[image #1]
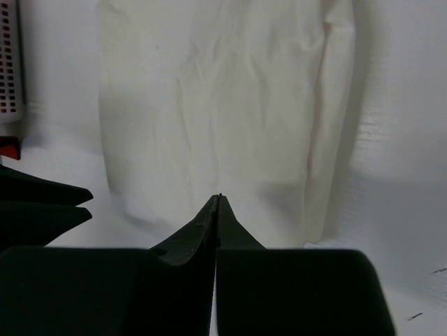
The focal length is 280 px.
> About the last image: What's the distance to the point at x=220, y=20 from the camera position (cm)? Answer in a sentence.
Relative to the camera, the point at x=220, y=20 sits at a depth of 18.7 cm.
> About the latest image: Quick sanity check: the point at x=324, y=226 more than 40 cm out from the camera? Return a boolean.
False
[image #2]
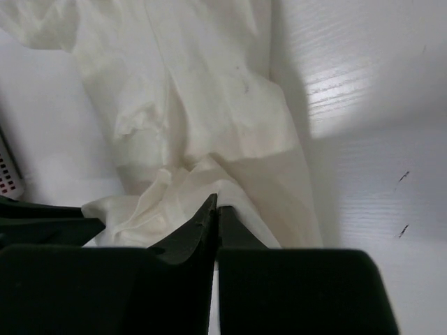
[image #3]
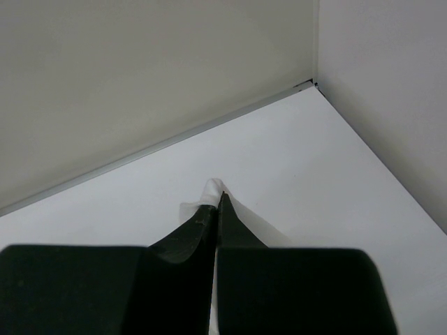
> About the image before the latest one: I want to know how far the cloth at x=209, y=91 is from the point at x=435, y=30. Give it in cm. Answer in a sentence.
The direct distance between the cloth at x=209, y=91 and the point at x=435, y=30 works out to 12.6 cm.
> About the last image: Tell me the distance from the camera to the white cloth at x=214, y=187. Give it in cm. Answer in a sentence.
Measured from the camera, the white cloth at x=214, y=187 is 56.0 cm away.
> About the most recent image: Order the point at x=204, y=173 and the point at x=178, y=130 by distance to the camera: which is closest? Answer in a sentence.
From the camera's viewpoint, the closer of the point at x=204, y=173 and the point at x=178, y=130 is the point at x=204, y=173.
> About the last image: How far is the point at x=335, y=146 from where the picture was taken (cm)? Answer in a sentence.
The estimated depth of the point at x=335, y=146 from the camera is 55.2 cm.
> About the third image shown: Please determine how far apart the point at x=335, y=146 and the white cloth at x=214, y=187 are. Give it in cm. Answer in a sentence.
The vector from the point at x=335, y=146 to the white cloth at x=214, y=187 has a length of 25.9 cm.
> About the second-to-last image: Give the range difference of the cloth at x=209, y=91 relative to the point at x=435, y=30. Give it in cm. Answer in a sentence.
Seen from the camera, the cloth at x=209, y=91 lies further off than the point at x=435, y=30 by about 5.5 cm.
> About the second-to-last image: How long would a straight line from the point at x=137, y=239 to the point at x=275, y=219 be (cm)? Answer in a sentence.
The point at x=137, y=239 and the point at x=275, y=219 are 12.4 cm apart.
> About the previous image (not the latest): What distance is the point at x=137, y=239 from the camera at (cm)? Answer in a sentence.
The camera depth at the point at x=137, y=239 is 24.0 cm.
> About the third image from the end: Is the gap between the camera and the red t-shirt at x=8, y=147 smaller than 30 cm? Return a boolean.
False
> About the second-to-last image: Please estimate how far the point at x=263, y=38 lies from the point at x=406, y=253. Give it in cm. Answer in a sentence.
The direct distance between the point at x=263, y=38 and the point at x=406, y=253 works out to 16.0 cm.
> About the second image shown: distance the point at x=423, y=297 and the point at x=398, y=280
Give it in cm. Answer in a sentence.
Measured point to point, the point at x=423, y=297 and the point at x=398, y=280 are 1.6 cm apart.
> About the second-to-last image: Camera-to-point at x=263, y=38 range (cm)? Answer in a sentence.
The point at x=263, y=38 lies at roughly 16.0 cm from the camera.
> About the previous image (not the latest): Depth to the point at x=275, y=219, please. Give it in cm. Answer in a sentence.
The distance from the camera to the point at x=275, y=219 comes out to 20.2 cm.
